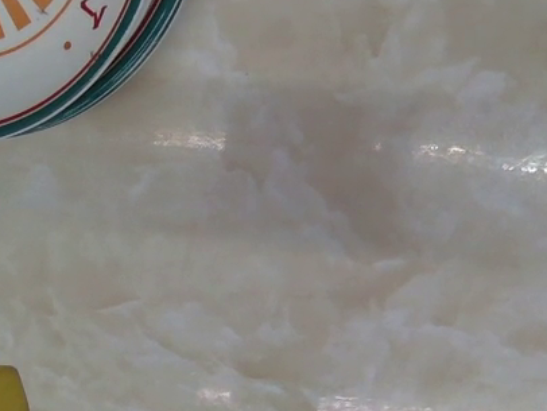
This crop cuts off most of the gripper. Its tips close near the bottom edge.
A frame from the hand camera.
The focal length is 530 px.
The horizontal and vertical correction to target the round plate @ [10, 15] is 10.5 cm to the left and 4.8 cm up.
